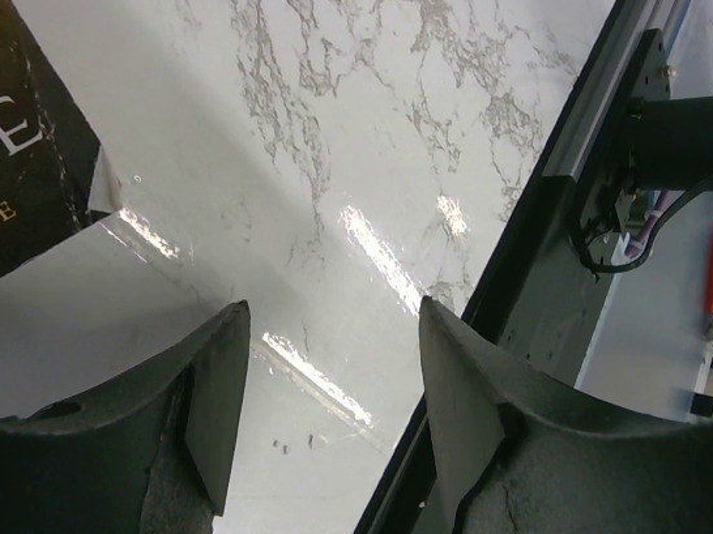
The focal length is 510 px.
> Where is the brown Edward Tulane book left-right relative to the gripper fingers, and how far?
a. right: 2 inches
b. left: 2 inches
b.
